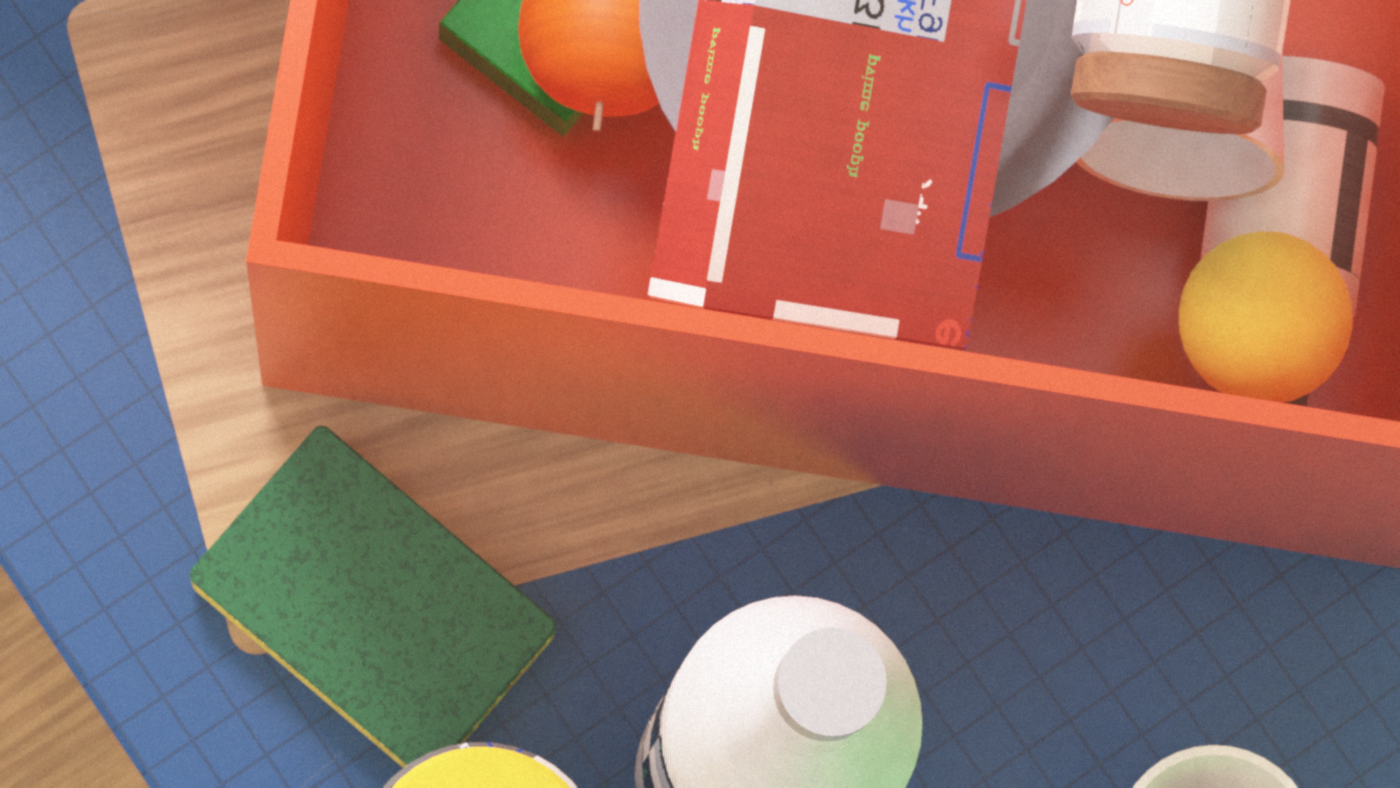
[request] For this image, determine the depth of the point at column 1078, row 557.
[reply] 1.65 metres
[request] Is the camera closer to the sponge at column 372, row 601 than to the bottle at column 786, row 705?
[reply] no
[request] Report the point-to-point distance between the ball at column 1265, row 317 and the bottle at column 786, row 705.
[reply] 0.30 metres
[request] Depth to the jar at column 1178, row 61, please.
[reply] 1.47 metres
